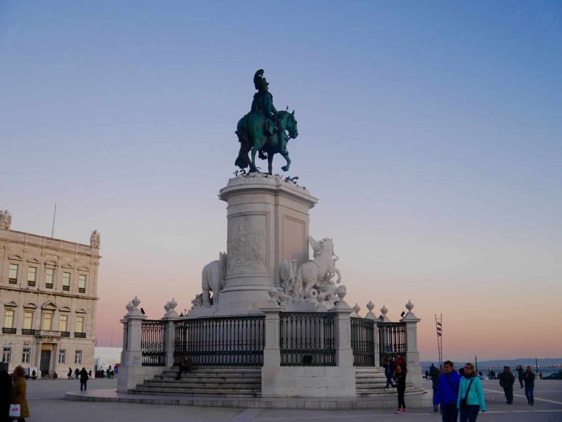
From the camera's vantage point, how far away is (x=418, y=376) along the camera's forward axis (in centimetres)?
2242

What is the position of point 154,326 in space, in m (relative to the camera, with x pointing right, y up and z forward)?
(-4.35, -3.94, 22.45)

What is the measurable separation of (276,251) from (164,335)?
4796mm

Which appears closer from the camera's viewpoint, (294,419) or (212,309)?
(294,419)

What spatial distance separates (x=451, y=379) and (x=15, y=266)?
59.3 meters

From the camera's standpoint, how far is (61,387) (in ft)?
117

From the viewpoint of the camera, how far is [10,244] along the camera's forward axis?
62.7 m

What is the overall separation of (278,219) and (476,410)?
1312cm

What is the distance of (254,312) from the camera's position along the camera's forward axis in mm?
20969

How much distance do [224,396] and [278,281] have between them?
5.06 m

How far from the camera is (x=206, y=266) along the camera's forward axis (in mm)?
23562

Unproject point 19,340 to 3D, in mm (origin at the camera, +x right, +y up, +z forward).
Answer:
(-24463, -12141, 61250)

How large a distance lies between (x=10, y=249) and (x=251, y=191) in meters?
47.1

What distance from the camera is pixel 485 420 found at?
14.9 m

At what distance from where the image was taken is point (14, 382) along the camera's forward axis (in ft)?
32.5

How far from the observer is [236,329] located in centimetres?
2072

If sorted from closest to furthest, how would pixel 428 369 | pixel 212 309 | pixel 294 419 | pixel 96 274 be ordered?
pixel 294 419
pixel 212 309
pixel 428 369
pixel 96 274

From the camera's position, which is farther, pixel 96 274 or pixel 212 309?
pixel 96 274

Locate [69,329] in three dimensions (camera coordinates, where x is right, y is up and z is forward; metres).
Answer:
(-21.51, -12.03, 66.44)

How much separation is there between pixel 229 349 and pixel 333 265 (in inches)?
195

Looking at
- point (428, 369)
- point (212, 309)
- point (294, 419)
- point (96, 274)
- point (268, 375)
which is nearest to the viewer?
point (294, 419)

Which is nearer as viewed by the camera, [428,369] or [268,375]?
[268,375]

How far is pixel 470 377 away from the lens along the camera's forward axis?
1041 centimetres
